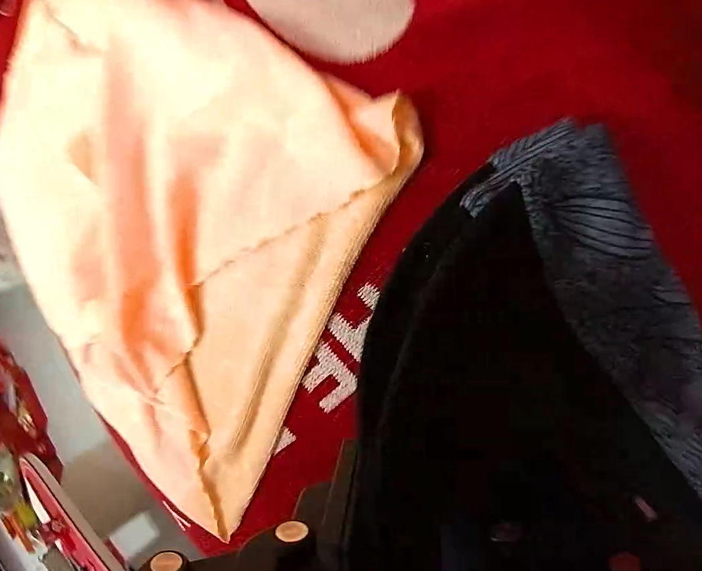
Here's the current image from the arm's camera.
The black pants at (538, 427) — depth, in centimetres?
14.2 cm
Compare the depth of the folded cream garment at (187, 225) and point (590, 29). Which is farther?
the folded cream garment at (187, 225)
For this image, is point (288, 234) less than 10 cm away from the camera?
no
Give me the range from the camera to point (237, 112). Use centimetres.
19.6 cm
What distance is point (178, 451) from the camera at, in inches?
9.1 in
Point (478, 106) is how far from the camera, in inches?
6.6 in
